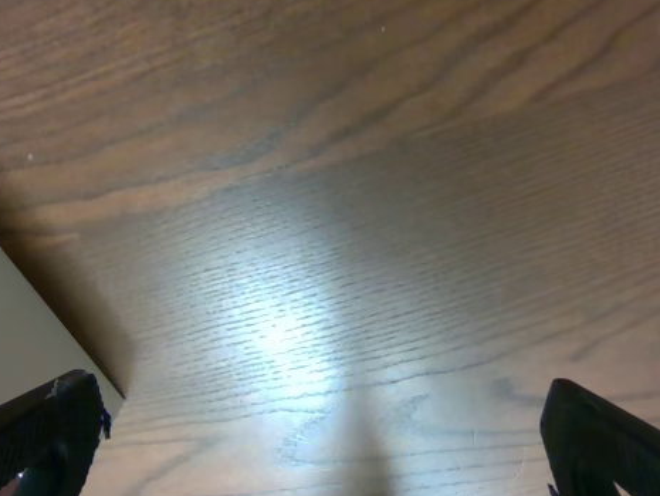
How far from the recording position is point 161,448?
0.359 meters

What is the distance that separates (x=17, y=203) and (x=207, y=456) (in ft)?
0.761

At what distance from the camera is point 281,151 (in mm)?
269

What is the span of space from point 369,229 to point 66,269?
202mm

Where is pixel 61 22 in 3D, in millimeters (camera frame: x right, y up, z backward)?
(-146, 123, -243)

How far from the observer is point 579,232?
28.6cm

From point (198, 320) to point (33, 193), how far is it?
131mm

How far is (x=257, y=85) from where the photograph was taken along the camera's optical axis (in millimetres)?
255

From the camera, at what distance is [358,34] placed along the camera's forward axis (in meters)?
0.244

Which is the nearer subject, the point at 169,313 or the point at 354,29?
the point at 354,29

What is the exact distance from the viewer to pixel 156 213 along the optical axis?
0.284 metres

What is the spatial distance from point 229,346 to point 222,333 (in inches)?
0.44

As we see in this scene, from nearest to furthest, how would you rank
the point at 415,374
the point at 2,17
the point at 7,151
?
1. the point at 2,17
2. the point at 7,151
3. the point at 415,374

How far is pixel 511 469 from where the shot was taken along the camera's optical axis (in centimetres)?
36.3

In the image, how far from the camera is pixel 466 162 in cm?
27.0

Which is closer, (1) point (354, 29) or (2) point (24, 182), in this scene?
(1) point (354, 29)

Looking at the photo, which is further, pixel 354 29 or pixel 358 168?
pixel 358 168

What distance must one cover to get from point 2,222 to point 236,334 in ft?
0.550

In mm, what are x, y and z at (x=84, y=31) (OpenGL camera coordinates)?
(-134, 118, -244)

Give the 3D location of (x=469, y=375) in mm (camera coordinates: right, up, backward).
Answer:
(98, -90, -329)

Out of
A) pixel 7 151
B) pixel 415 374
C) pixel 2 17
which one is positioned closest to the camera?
pixel 2 17

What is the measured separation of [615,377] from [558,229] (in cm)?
12.5

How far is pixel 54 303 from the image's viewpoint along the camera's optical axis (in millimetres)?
310
